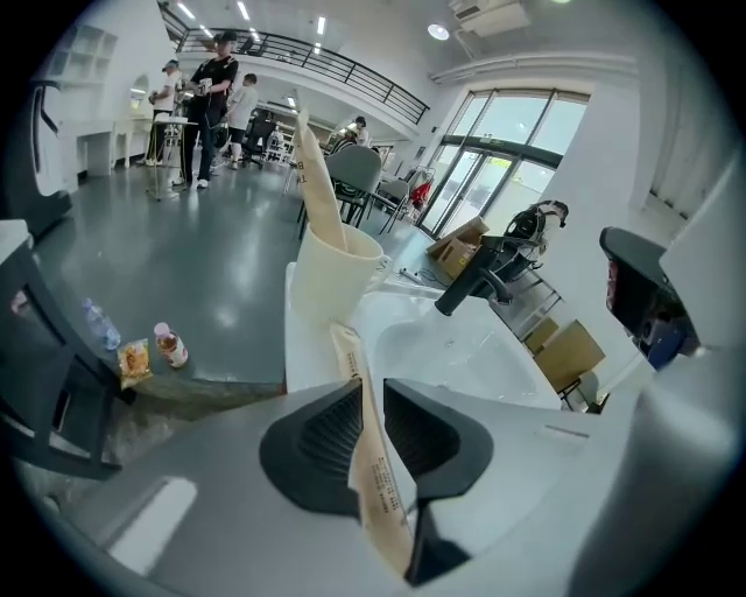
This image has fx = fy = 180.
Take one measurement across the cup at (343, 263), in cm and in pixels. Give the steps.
True span ≈ 12.0 cm
Endpoints: (323, 323), (355, 228)
Span in the image = √((355 - 323)² + (323 - 228)²) = 100 px
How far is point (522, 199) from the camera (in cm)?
230.3
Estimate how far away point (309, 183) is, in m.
0.135
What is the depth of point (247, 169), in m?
2.535
